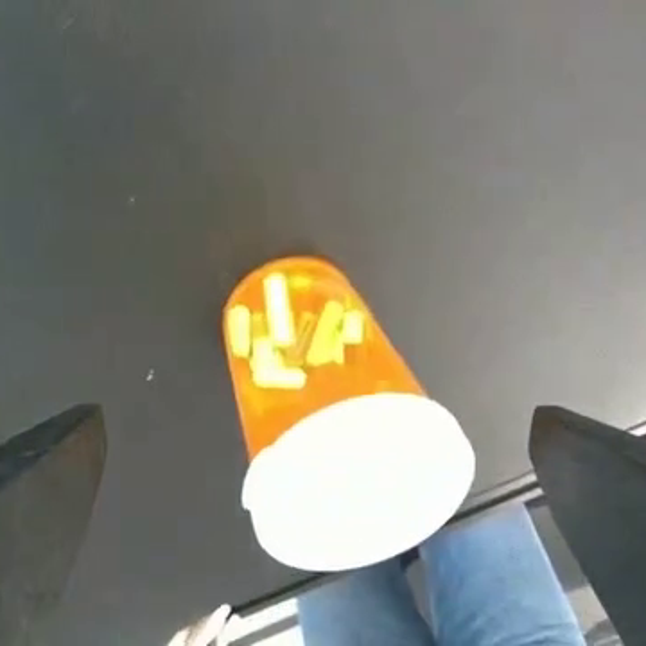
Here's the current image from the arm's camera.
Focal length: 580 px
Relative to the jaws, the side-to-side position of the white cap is 0.8 centimeters right.
